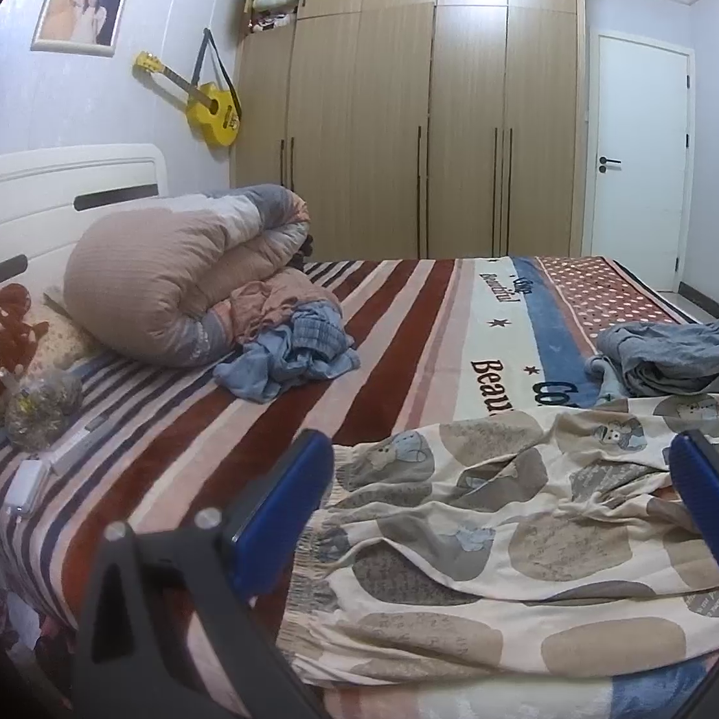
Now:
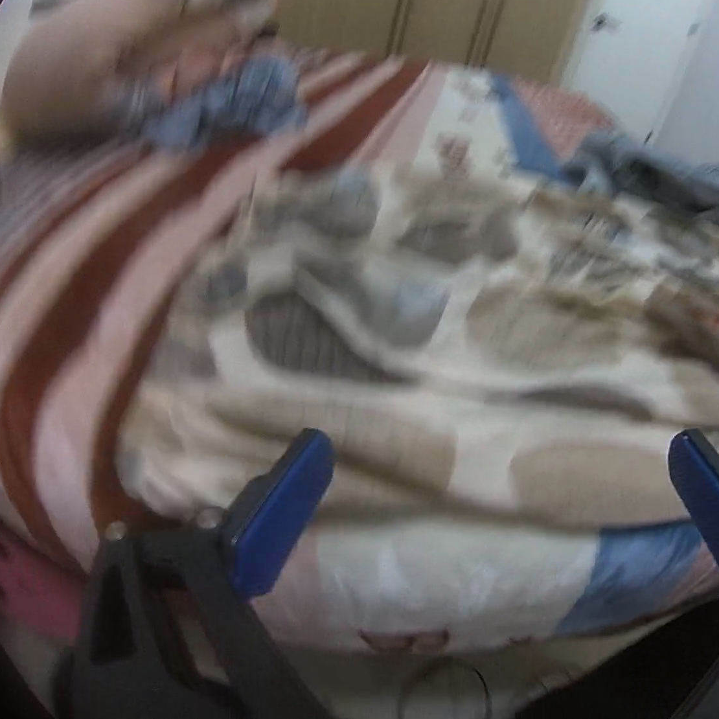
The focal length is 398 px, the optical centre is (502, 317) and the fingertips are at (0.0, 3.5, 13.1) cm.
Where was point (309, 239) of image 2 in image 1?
[386, 506]
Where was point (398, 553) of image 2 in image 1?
[471, 702]
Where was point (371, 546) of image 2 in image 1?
[453, 698]
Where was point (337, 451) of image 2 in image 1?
[426, 648]
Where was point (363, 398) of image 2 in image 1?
[440, 615]
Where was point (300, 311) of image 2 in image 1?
[389, 556]
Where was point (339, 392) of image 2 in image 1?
[424, 612]
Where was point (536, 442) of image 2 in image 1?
[561, 629]
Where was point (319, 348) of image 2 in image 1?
[407, 581]
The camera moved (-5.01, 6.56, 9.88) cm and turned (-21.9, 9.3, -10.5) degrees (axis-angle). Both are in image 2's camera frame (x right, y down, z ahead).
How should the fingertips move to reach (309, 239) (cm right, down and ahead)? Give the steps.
Match in image 1: (386, 506)
Lens distortion: too large to triangulate
Depth by eye ≈ 22.1 cm
Right of the camera ≈ -11.9 cm
Down from the camera ≈ -4.8 cm
Offset = (right, down, depth) - fingertips = (-11.9, -4.8, 22.1) - (0.0, 3.5, 13.1) = (-11.9, -8.3, 9.0) cm
Between the fingers? no
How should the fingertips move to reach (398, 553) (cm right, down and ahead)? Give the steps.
Match in image 1: (471, 702)
Lens distortion: too large to triangulate
Depth by eye ≈ 15.1 cm
Right of the camera ≈ -4.6 cm
Down from the camera ≈ 10.6 cm
Offset = (right, down, depth) - fingertips = (-4.6, 10.6, 15.1) - (0.0, 3.5, 13.1) = (-4.6, 7.1, 2.0) cm
Between the fingers? no
